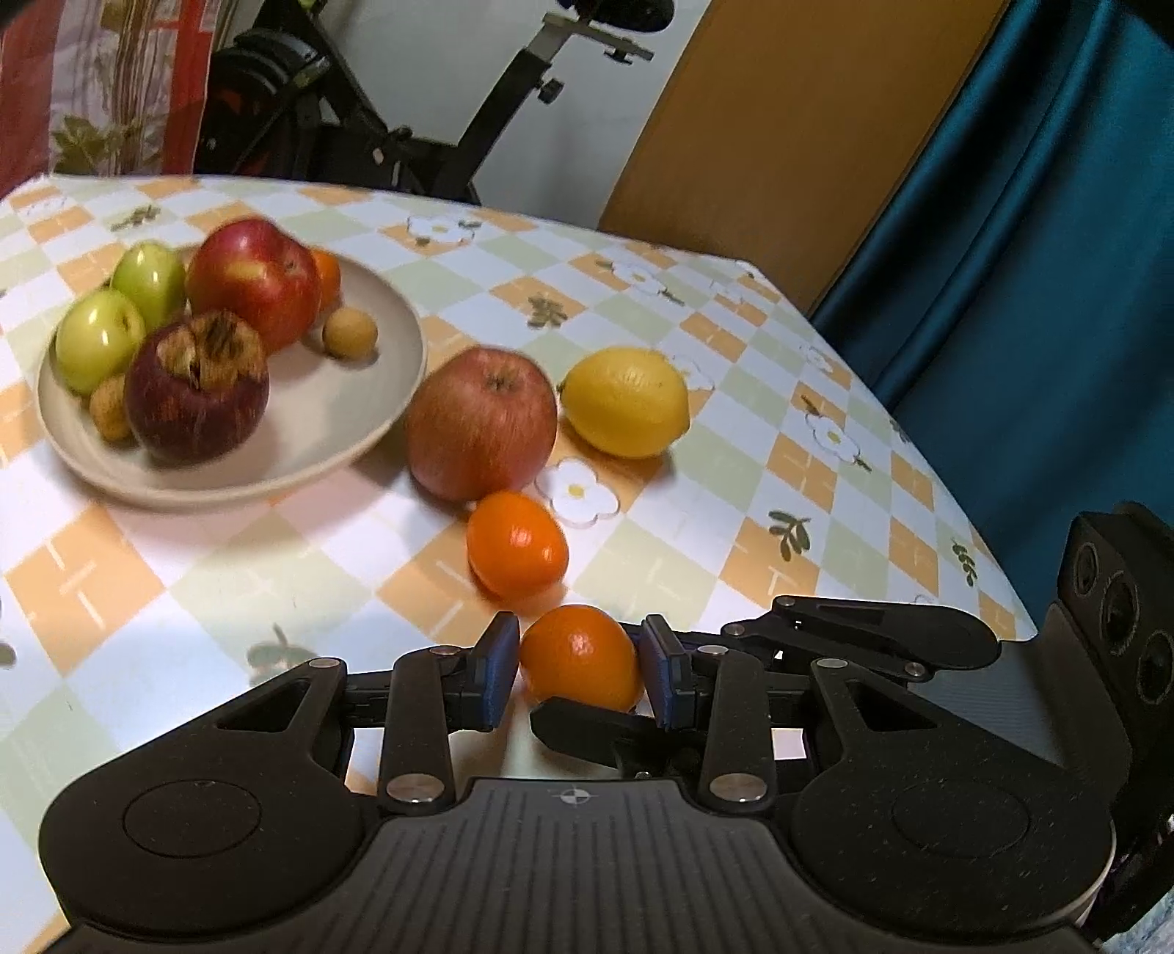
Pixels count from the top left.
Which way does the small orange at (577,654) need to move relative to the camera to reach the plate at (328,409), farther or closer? farther
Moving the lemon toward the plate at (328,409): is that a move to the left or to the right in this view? left
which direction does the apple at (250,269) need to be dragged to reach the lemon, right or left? right
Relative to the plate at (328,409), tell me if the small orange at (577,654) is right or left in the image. right
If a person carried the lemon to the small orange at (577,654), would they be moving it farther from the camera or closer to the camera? closer
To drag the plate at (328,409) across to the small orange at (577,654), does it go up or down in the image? down
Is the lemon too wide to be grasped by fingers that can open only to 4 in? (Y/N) N
